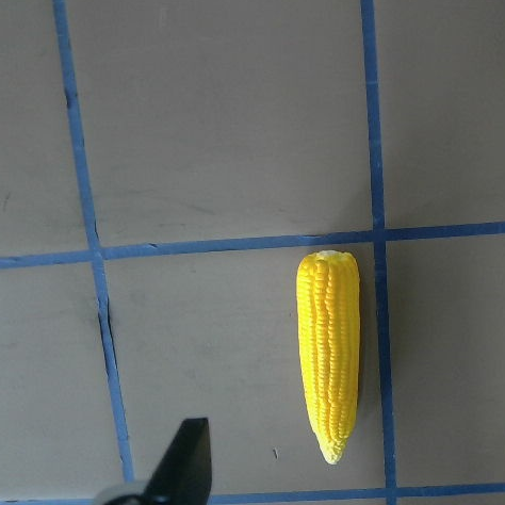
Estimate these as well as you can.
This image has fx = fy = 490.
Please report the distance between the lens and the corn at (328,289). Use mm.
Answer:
369 mm
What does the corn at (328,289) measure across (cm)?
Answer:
4.6 cm
